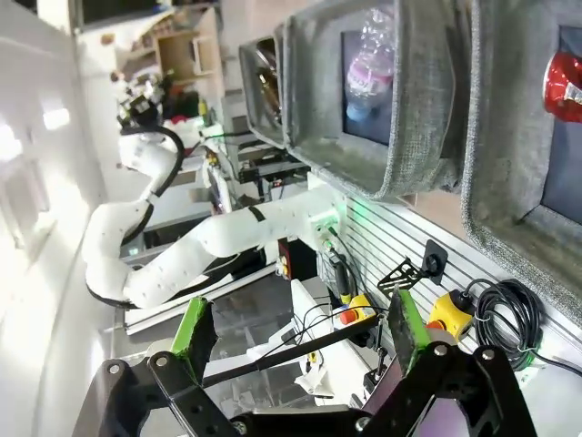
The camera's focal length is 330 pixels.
As far as I can tell, the spot at [304, 313] is 1105 millimetres from the camera.
In this image, the depth of the spot at [377, 322] is roughly 687 millimetres.
Straight-line distance, the spot at [304, 313] to the spot at [398, 190]: 869 millimetres.
The spot at [522, 347] has a depth from the camera of 396 millimetres.
The spot at [398, 190] sits 304 millimetres from the camera.
In this image, the depth of the spot at [58, 38] is roughly 3246 millimetres.
